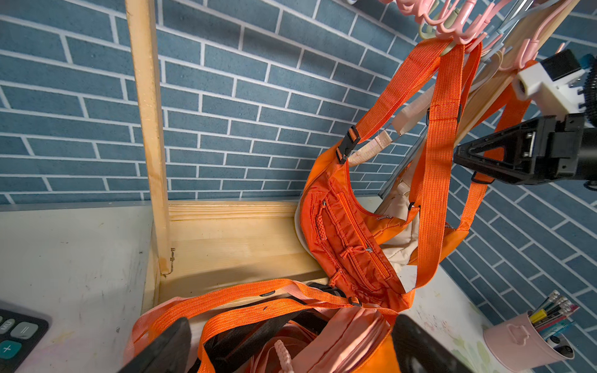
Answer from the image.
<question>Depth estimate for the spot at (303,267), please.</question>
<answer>502 mm</answer>
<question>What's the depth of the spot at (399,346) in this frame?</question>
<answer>89 mm</answer>
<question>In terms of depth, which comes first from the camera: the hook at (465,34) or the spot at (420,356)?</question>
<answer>the spot at (420,356)</answer>
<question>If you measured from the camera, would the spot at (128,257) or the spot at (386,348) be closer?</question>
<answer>the spot at (386,348)</answer>
